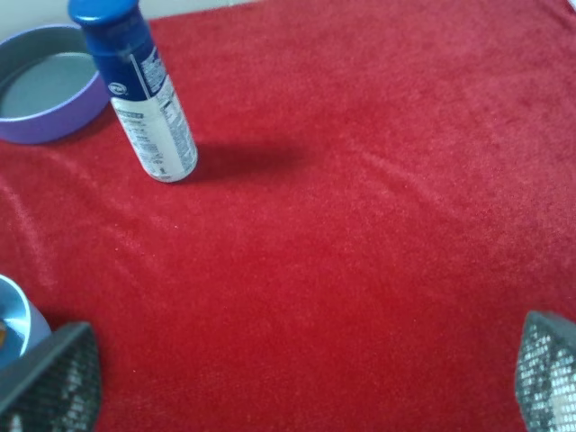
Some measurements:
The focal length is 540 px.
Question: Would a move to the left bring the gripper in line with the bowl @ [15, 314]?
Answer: Yes.

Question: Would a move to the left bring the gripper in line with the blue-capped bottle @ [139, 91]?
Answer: Yes.

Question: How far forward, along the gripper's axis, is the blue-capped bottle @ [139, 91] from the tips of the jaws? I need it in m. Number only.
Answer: 0.313

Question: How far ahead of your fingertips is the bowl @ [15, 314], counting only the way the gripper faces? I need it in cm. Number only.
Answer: 26.3

